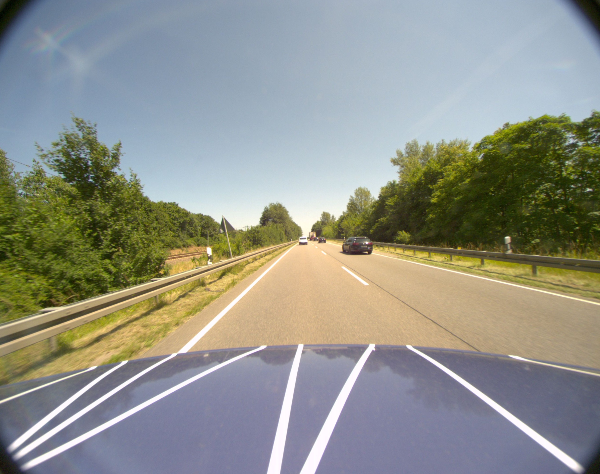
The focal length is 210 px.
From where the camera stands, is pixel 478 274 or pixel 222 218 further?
pixel 222 218

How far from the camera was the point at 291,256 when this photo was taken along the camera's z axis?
1858cm

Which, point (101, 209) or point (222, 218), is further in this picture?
point (222, 218)

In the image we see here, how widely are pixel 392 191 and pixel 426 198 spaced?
8629 mm

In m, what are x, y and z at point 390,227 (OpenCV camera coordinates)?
(13.80, -1.88, 32.53)

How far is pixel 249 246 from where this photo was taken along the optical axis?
31066 mm

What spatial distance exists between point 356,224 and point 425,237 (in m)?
35.2

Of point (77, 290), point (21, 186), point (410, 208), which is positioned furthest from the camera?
point (21, 186)

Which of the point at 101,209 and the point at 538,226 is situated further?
the point at 538,226

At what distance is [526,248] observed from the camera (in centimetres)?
1323

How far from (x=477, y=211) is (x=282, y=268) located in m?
15.1

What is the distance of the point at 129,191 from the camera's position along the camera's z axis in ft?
25.9

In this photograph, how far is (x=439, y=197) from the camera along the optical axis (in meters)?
20.7

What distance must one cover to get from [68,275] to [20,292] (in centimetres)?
82

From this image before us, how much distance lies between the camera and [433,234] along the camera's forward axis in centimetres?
2107

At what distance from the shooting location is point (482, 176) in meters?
17.2

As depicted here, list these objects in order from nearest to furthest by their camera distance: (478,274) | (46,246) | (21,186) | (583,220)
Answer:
1. (46,246)
2. (478,274)
3. (583,220)
4. (21,186)

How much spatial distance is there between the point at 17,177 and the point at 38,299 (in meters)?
46.6

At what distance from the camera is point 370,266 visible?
10975mm

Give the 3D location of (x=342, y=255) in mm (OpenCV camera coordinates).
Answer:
(3405, 1365, 17463)

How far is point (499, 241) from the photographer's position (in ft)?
49.1

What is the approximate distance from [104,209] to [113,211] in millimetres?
559

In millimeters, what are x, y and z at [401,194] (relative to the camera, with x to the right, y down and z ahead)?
(16027, -7235, 33629)
